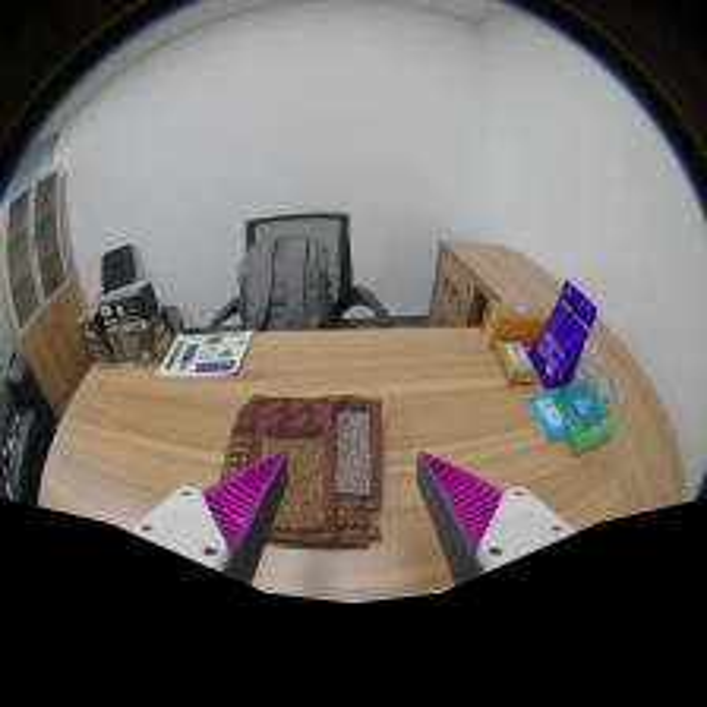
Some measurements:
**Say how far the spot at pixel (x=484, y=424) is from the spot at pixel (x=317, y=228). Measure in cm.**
90.5 centimetres.

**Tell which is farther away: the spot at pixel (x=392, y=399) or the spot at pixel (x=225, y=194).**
The spot at pixel (x=225, y=194).

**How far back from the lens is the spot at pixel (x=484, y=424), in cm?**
38.7 centimetres.

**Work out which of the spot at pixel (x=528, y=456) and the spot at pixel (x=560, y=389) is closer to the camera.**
The spot at pixel (x=528, y=456).

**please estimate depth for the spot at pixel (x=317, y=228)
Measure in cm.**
98.3 centimetres.

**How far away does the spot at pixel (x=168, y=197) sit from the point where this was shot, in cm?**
117.0 centimetres.

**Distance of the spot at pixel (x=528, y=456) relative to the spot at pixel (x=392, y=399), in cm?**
23.9 centimetres.

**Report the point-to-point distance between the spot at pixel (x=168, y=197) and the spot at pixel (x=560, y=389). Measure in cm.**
196.7 centimetres.

